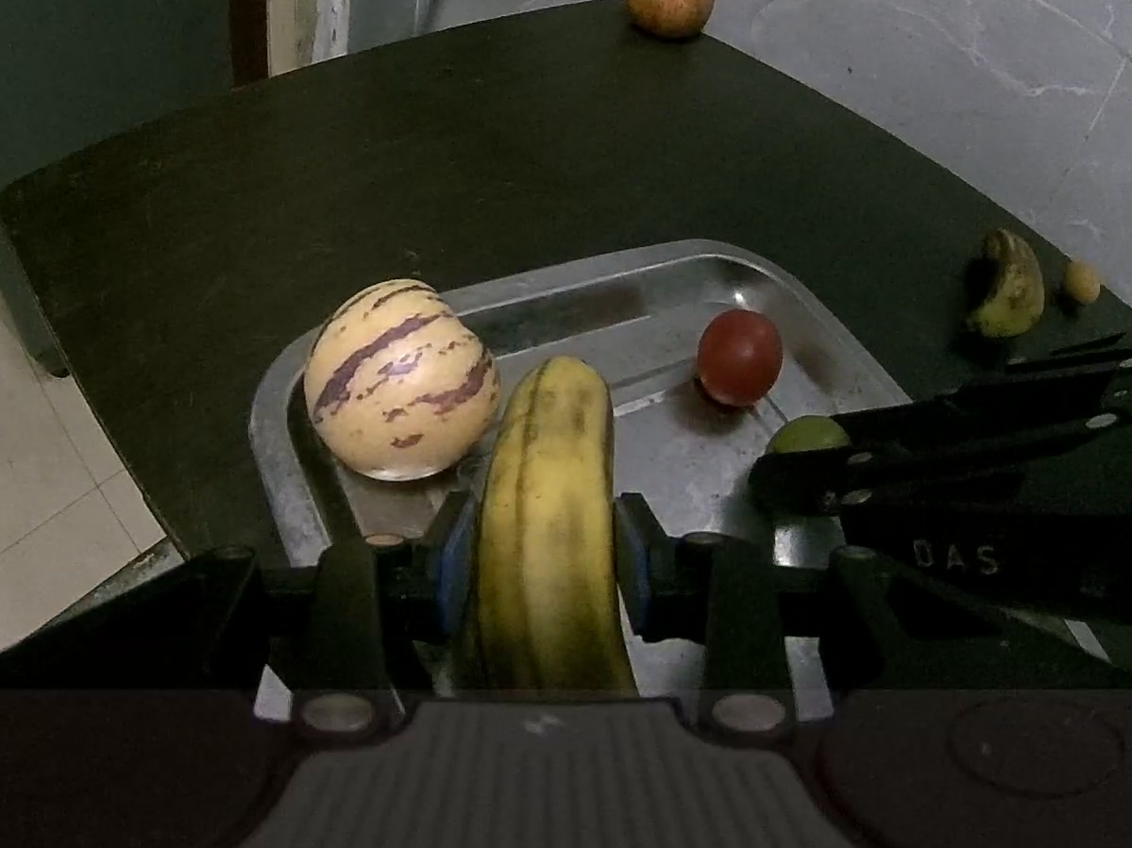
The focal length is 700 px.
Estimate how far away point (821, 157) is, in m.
0.38
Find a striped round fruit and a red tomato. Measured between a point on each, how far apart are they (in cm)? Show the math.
Striped round fruit: pixel (402, 386), depth ≈ 15.9 cm
Red tomato: pixel (737, 369), depth ≈ 21.7 cm
Offset across the image ≈ 9.4 cm
Depth offset = 21.7 - 15.9 = 5.8 cm
Total distance = √(offset across the image² + depth offset²) = √(9.4² + 5.8²) = 11.0 cm
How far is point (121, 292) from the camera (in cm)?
21.8
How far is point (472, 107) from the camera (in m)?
0.35
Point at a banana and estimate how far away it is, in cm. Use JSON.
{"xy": [1010, 309], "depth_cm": 27.1}
